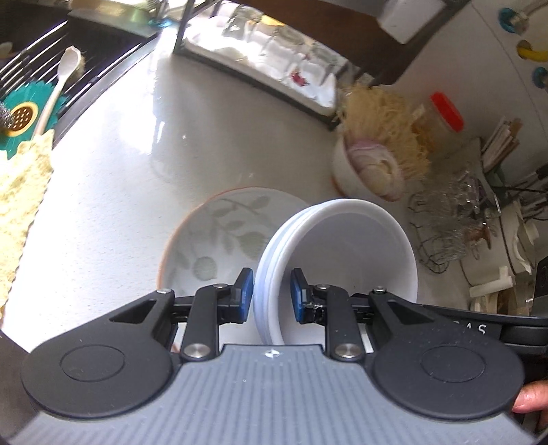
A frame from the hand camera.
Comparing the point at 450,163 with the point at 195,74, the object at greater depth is the point at 450,163.
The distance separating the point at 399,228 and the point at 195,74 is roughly 33.4 centimetres.
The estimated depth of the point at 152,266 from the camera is 21.2 centimetres.
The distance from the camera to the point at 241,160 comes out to 30.1 centimetres.
